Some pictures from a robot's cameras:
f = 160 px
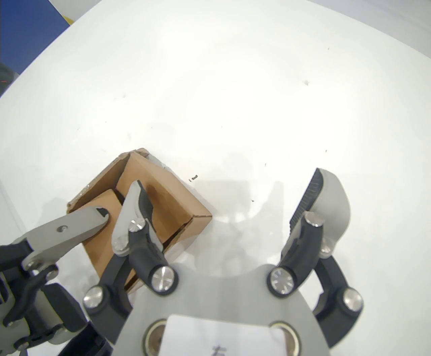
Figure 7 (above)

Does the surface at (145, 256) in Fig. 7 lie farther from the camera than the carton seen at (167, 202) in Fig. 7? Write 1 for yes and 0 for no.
0
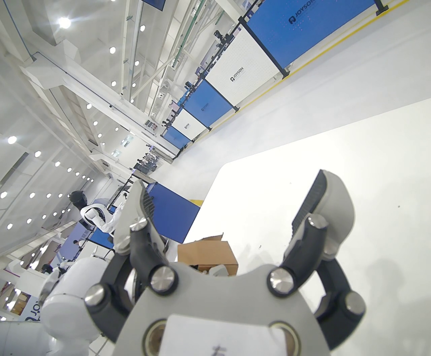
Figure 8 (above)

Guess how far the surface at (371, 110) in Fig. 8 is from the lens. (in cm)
118.0 centimetres
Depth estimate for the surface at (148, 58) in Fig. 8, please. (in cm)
514.9 centimetres
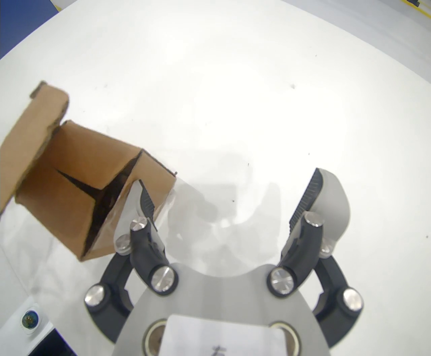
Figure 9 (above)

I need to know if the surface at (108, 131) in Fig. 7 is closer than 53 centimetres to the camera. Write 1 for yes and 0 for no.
1
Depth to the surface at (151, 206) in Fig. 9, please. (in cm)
10.7 centimetres
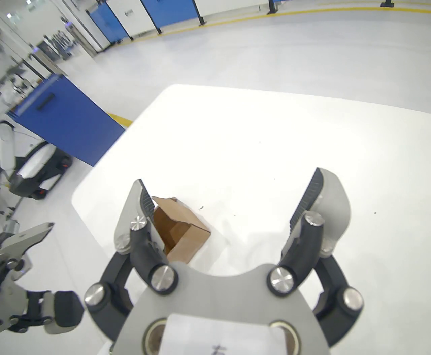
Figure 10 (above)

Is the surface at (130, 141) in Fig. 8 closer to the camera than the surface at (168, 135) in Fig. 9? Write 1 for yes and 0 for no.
0
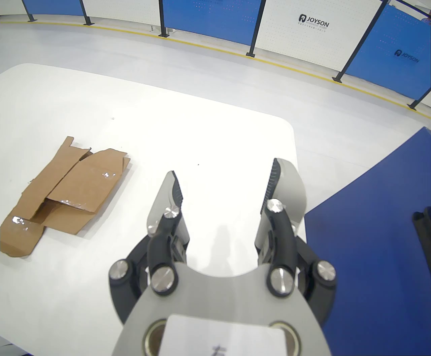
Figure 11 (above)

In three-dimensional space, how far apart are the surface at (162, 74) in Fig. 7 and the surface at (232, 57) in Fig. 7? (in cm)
11.8 centimetres
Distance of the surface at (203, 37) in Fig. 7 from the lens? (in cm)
27.5 centimetres
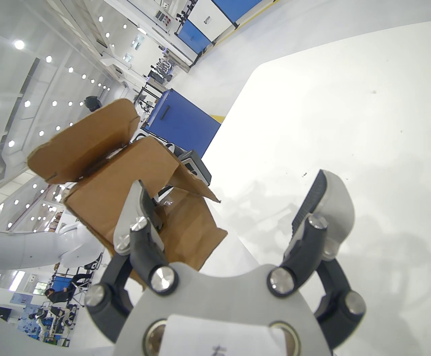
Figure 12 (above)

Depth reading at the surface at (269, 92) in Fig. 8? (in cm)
312.3 centimetres
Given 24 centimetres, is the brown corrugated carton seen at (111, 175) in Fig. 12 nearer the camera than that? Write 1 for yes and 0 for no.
1
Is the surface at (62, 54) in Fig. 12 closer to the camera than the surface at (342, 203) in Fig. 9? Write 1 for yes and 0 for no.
0
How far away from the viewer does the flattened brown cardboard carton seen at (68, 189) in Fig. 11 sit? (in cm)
25.7 centimetres
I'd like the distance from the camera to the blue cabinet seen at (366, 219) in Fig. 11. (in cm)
26.7 centimetres
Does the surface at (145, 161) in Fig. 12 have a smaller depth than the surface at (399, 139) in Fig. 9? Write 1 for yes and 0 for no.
1
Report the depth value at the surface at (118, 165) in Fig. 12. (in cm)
12.5 centimetres
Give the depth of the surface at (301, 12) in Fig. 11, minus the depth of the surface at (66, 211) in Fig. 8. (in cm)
-343.1 centimetres
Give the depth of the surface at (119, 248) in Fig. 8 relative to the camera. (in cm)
7.7 centimetres
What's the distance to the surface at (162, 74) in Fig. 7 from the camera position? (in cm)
25.9 centimetres
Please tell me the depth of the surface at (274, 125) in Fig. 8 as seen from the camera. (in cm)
219.1 centimetres
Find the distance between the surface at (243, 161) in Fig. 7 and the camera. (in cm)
20.5 centimetres
